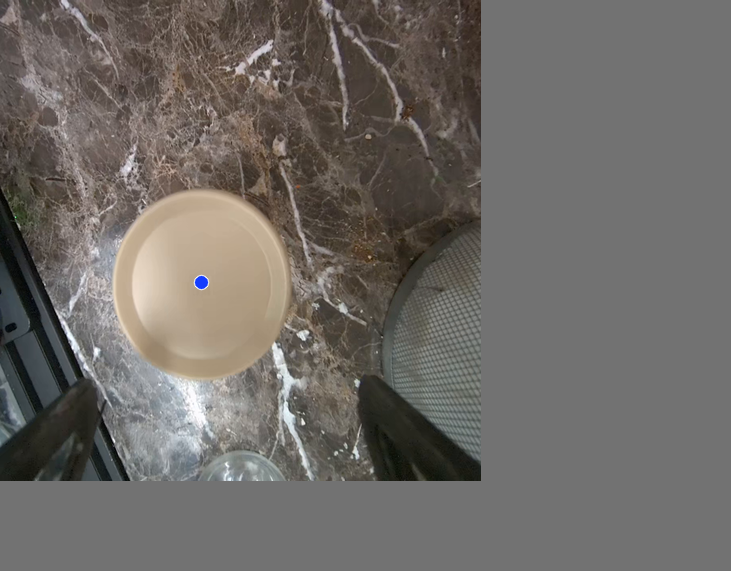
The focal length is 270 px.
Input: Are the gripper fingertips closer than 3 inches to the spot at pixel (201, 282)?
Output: Yes
